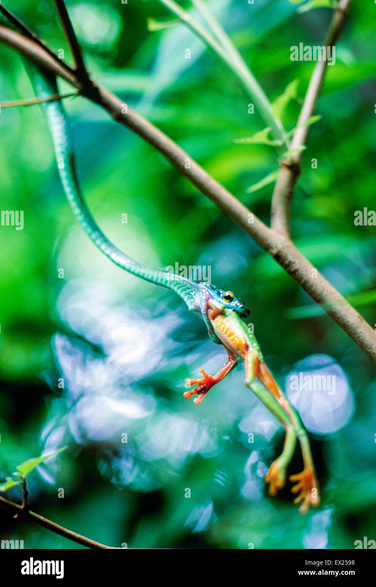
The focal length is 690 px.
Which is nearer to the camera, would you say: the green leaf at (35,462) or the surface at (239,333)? The surface at (239,333)
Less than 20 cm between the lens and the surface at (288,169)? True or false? False
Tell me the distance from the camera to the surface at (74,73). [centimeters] 28.6 cm
